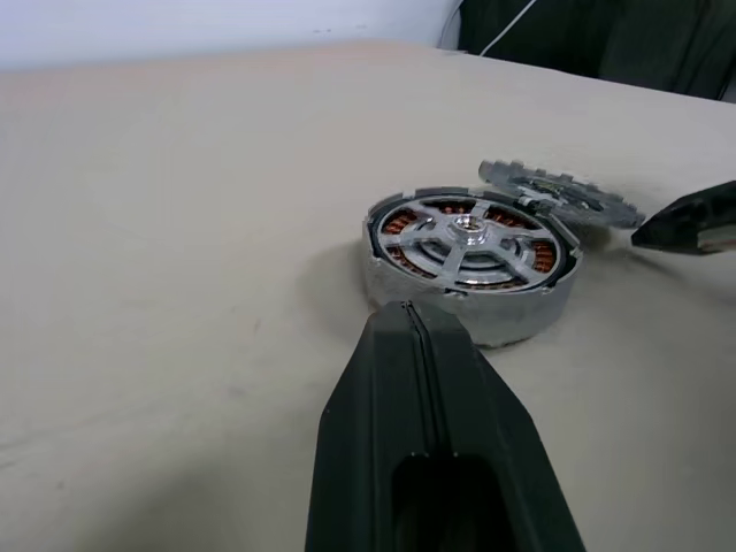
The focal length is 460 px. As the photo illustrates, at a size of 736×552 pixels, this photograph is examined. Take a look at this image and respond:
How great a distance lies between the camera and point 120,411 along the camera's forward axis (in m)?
0.141

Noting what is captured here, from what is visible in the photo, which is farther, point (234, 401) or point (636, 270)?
point (636, 270)

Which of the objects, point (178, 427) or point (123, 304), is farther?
point (123, 304)

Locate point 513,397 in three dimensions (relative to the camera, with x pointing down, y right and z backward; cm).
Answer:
(1.8, 2.2, -6.7)

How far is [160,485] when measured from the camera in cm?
12.1

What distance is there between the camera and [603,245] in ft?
0.786

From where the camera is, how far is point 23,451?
5.08 inches

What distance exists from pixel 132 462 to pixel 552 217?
18.8 centimetres

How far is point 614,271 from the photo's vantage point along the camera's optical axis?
0.220 metres

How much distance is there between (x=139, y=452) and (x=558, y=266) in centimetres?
15.9

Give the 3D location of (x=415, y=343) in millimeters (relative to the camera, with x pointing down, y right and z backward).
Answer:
(11, 8, -74)

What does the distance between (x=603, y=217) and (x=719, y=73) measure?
2.827 ft

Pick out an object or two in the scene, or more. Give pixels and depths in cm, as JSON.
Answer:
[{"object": "spoked rotor", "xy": [473, 237], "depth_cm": 18.8}, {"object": "housing", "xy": [473, 269], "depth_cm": 18.0}]

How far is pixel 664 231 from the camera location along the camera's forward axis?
20.9 cm

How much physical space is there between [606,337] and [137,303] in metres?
0.190

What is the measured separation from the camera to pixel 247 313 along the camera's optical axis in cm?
18.5

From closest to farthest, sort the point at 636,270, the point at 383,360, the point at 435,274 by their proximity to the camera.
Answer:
the point at 383,360 < the point at 435,274 < the point at 636,270

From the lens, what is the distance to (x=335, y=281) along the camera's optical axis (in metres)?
0.208
